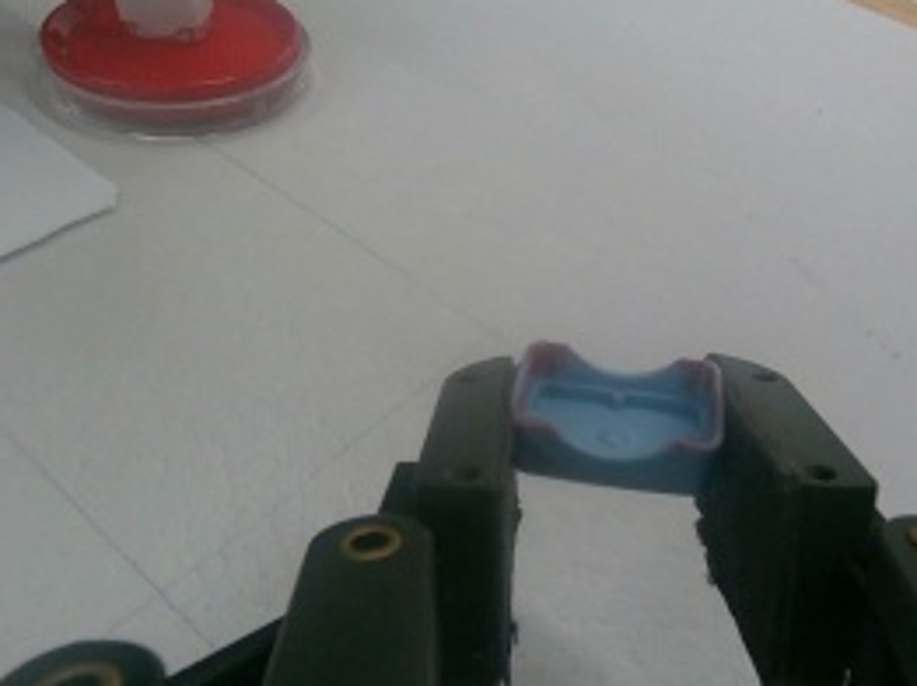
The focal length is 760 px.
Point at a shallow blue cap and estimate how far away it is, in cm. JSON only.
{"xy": [617, 418], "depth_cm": 8.3}
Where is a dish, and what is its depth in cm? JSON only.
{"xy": [173, 50], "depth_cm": 23.2}
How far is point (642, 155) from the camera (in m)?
0.25
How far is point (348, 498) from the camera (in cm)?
15.3
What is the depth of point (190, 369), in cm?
16.9
